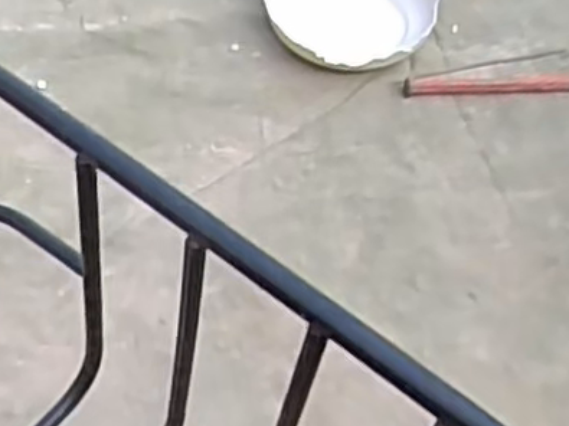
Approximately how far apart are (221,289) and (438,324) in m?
0.179

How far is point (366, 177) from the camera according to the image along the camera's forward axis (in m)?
0.852

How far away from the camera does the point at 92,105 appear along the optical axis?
88.4cm

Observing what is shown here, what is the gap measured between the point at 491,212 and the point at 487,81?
143 millimetres

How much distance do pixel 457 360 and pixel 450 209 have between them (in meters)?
0.140

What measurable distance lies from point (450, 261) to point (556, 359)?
12.0 cm

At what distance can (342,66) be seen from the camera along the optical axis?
87.2 centimetres

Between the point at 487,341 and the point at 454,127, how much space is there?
0.217 meters

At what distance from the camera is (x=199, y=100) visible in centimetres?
88.6

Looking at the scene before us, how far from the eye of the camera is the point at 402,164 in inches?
33.98

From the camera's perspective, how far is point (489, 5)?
968 millimetres

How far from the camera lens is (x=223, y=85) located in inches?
35.12

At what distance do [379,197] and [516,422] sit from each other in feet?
0.733

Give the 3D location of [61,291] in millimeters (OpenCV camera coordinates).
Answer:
(-182, 64, 772)

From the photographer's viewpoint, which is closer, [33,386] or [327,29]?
[33,386]

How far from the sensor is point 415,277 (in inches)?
31.54

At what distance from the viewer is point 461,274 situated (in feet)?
2.637

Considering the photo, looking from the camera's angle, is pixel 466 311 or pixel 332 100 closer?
pixel 466 311

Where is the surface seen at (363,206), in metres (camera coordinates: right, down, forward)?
(0.069, -0.006, 0.834)

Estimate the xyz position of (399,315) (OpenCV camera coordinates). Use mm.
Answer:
(94, 84, 779)

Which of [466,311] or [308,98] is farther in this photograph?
[308,98]
